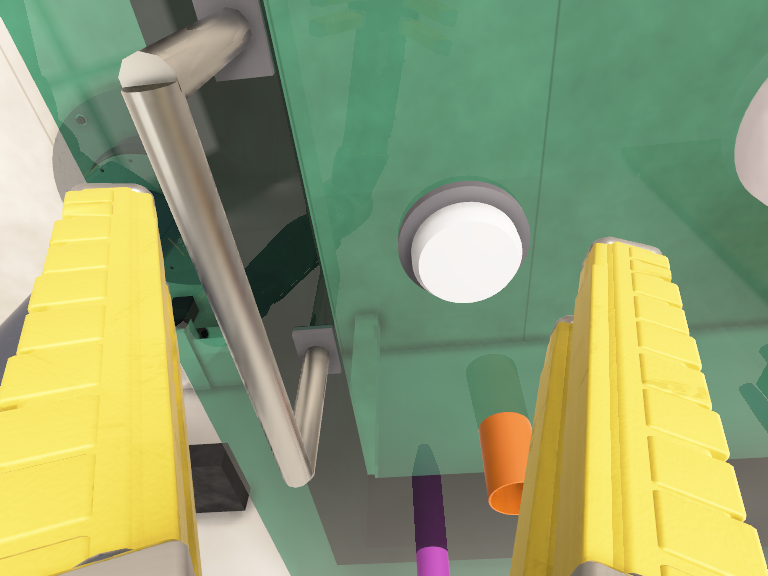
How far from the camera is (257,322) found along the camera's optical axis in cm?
28.0

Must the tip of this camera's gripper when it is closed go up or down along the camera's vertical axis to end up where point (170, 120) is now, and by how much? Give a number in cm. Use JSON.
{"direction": "up", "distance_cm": 6.7}

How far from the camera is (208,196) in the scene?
227 millimetres

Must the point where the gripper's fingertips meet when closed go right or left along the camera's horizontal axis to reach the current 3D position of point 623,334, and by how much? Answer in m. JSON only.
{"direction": "right", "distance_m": 0.054}

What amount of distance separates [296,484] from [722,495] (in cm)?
34.6

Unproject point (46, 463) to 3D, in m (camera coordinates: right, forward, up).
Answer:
(-0.043, 0.061, -0.023)

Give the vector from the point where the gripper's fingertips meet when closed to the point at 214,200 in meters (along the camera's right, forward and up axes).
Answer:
(-0.080, 0.085, 0.038)

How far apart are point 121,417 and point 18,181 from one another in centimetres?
149.3

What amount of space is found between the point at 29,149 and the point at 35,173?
0.064m

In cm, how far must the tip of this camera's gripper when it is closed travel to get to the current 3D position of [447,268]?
24.5

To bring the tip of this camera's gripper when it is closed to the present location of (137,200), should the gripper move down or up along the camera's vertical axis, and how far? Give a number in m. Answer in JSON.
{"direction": "up", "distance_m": 0.018}

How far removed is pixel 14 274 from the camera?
55.09 inches

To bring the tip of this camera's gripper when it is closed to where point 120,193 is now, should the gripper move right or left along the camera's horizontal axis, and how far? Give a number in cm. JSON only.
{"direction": "left", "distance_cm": 6.4}

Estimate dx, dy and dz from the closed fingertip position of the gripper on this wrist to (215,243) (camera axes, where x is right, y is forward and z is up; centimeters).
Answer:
(-8.2, 9.2, 1.8)

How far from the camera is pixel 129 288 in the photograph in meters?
0.092

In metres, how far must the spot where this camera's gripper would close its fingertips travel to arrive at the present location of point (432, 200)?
0.242

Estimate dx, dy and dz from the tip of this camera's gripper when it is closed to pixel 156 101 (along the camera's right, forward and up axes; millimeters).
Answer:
(-91, 49, 72)

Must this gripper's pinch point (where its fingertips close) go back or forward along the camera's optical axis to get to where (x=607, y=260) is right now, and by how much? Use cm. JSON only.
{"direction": "back", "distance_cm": 1.9}

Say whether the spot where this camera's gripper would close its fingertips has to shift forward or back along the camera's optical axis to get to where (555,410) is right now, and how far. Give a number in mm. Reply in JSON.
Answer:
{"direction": "back", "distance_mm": 25}

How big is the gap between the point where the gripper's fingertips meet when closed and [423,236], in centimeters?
23.2
